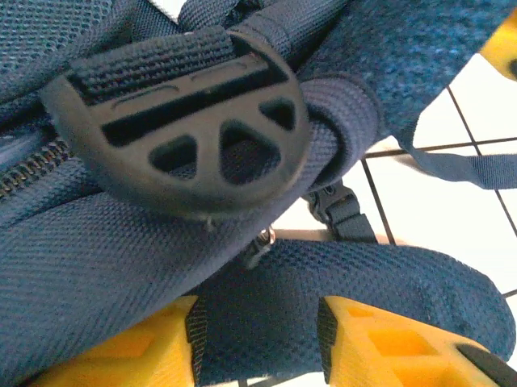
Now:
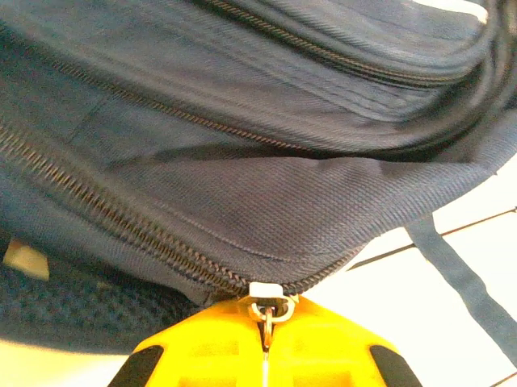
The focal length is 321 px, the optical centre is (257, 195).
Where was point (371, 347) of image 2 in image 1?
on the gripper
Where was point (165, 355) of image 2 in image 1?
on the gripper
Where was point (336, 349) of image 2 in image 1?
on the gripper
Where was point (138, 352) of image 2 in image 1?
on the gripper
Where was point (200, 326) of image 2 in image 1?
on the gripper
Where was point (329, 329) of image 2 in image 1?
on the gripper
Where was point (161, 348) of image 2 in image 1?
on the gripper
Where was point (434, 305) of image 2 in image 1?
out of view
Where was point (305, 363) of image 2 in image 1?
on the gripper
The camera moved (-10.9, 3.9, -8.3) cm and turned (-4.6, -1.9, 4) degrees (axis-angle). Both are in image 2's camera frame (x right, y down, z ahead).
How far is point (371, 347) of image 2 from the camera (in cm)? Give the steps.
Match in image 1: it moves with the camera, so can't triangulate
Estimated depth: about 6.3 cm
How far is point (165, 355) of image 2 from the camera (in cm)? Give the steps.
Match in image 1: it moves with the camera, so can't triangulate
Estimated depth: about 6.1 cm
